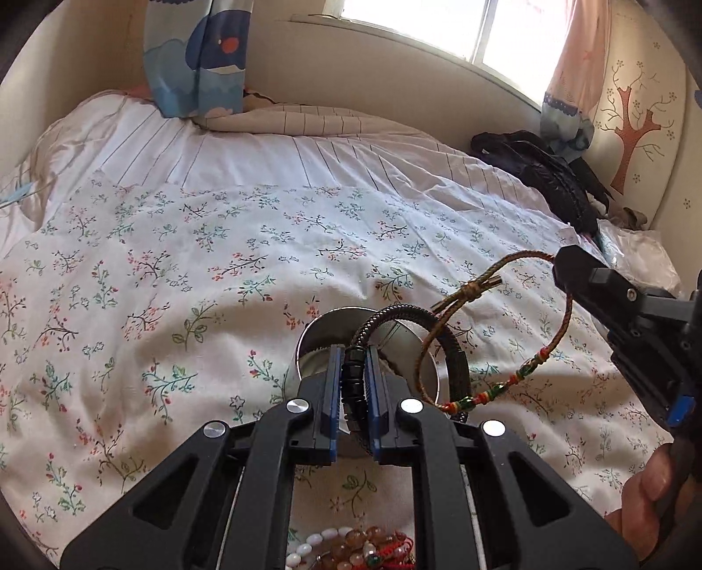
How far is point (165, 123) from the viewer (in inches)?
18.58

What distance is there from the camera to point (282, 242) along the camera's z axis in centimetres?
30.3

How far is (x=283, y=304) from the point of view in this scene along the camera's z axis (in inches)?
8.49

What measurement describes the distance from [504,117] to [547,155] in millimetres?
340

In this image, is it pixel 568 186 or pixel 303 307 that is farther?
pixel 568 186

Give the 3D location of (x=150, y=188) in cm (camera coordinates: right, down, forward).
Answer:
(-34.4, -16.9, 35.3)

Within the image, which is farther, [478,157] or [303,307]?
[478,157]

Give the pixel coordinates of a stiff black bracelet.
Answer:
(410, 333)

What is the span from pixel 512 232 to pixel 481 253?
18.9cm

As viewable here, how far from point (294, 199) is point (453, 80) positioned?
3.070 feet

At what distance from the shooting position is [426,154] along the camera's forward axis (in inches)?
26.28

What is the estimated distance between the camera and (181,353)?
0.17 metres

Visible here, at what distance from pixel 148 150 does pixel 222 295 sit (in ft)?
1.61

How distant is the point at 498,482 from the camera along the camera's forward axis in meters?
0.04

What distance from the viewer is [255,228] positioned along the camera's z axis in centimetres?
32.1

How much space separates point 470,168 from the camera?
0.67 m

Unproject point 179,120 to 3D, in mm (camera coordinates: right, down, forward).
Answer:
(-454, -443, 517)

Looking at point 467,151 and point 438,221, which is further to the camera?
point 467,151
